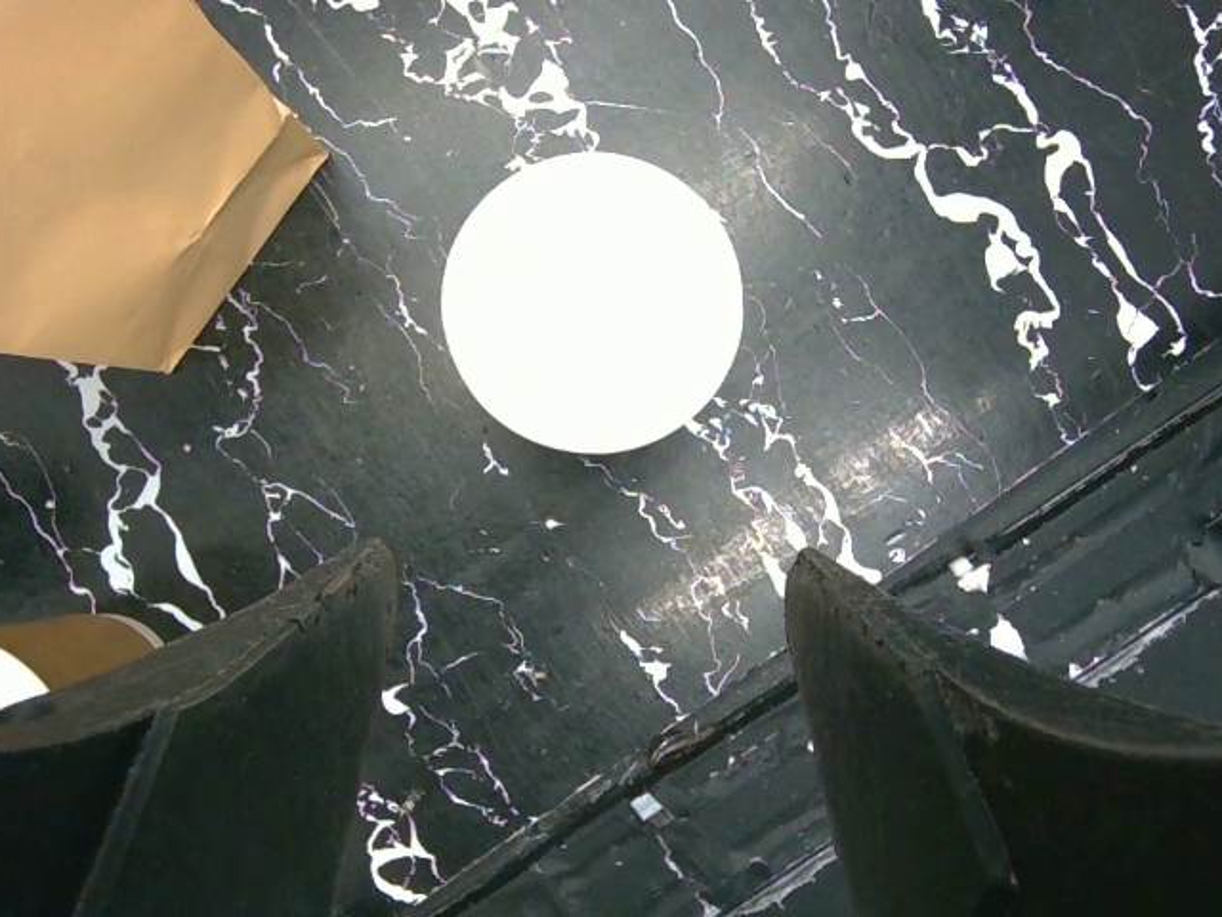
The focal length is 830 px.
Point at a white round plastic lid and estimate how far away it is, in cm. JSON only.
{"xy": [589, 287], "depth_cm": 24.2}
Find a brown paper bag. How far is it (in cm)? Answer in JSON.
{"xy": [60, 161], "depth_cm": 21.2}
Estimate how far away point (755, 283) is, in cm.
33.4
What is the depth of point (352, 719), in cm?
12.6
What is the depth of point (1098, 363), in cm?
33.7
